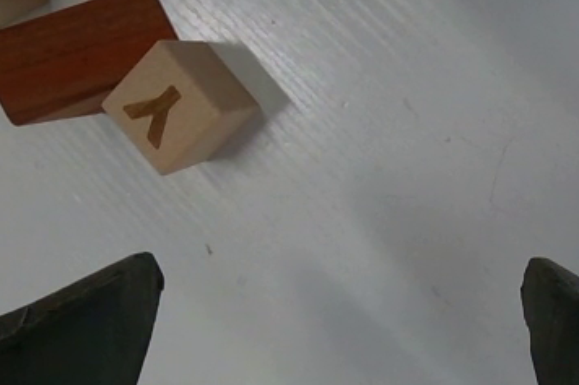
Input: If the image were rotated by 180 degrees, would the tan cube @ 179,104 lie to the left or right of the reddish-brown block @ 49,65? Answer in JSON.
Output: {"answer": "left"}
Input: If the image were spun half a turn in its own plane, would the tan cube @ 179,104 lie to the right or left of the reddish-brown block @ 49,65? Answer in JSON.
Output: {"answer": "left"}
